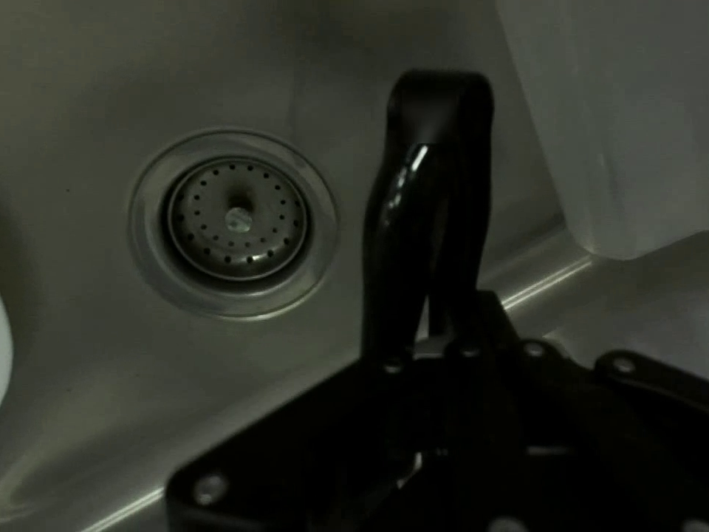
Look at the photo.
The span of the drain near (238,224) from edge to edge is 7.8 cm.
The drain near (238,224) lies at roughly 31.6 cm from the camera.
